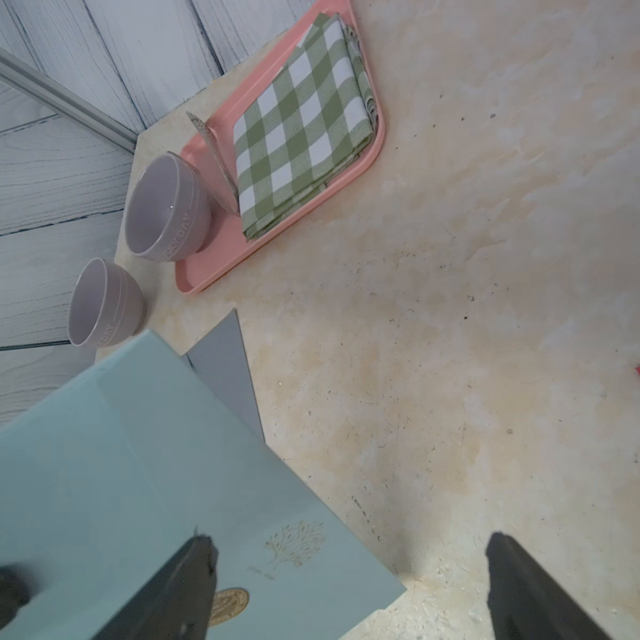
[request] Quick one: depth of the pink tray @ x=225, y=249 (centimeters)? Format: JSON
[reply] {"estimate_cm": 40.8}
[request] Quick one: depth of the green checked cloth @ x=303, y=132 (centimeters)? Format: JSON
[reply] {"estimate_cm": 35.2}
[request] Quick one: depth of the gold seal @ x=232, y=598 (centimeters)? Format: JSON
[reply] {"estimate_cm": 14.1}
[request] Please report the left/right offset of the gold seal @ x=232, y=598 from the gripper. Answer in centimeters. Format: JSON Use signs: + is right.
[reply] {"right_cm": -4.8}
[request] in gripper-cam coordinates, is the green checked cloth an up move or a down move? Format: JSON
[reply] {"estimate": "up"}
[request] Camera view: the green checked cloth left or right of the gripper? Format: JSON
[reply] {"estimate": "left"}
[request] up/down in my cam frame to face the gold seal @ x=232, y=598
Format: JSON
[reply] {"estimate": "down"}
